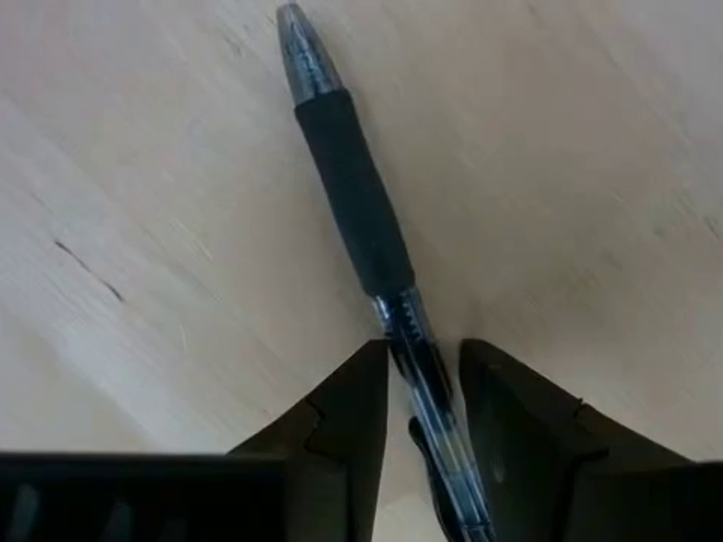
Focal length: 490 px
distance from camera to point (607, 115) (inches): 3.2
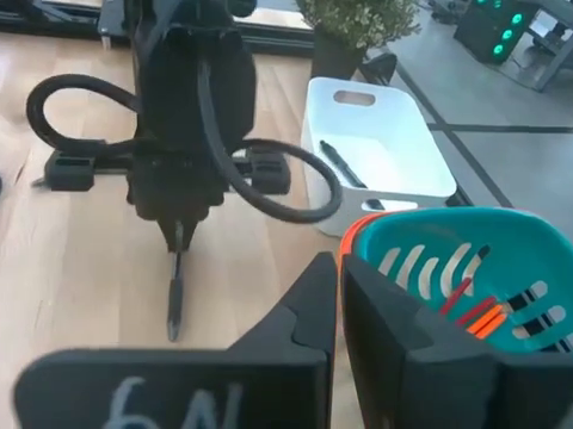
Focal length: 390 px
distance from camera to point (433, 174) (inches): 16.5
